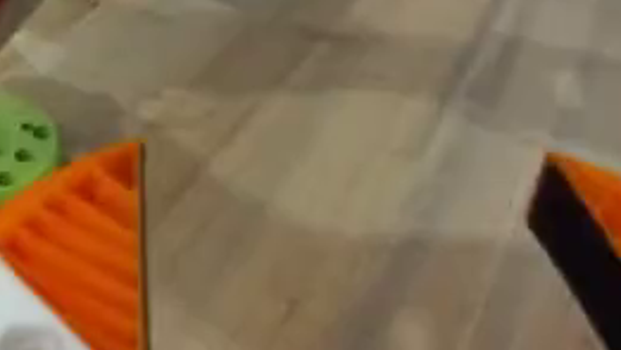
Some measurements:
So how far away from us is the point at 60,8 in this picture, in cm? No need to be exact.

Roughly 54 cm.

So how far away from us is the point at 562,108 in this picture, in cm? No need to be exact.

Roughly 56 cm.

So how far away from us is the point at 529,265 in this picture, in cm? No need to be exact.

Roughly 44 cm.

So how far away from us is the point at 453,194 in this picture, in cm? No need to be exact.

Roughly 47 cm.

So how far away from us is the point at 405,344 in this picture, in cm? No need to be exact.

Roughly 38 cm.

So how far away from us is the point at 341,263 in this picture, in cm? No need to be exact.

Roughly 41 cm.

